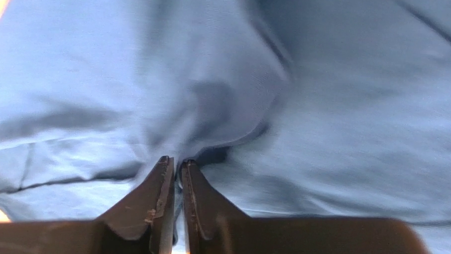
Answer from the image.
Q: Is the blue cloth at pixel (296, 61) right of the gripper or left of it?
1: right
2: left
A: 1
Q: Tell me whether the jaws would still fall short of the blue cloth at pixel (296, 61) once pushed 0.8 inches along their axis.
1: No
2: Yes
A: 2
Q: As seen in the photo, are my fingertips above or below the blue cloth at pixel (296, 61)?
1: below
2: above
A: 1
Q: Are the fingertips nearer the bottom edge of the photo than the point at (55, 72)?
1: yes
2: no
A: 1
